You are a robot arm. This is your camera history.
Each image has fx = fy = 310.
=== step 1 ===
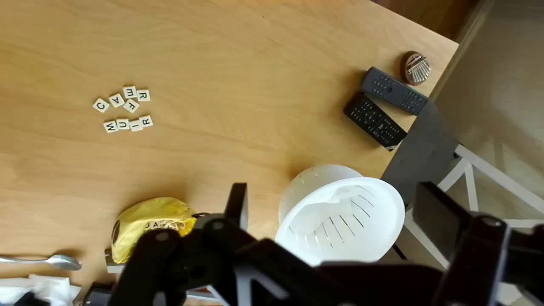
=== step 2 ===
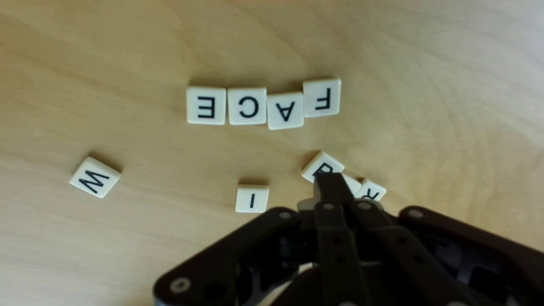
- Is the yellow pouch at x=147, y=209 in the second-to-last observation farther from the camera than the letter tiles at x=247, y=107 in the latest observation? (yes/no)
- yes
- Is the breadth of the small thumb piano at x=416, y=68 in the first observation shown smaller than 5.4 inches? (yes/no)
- yes
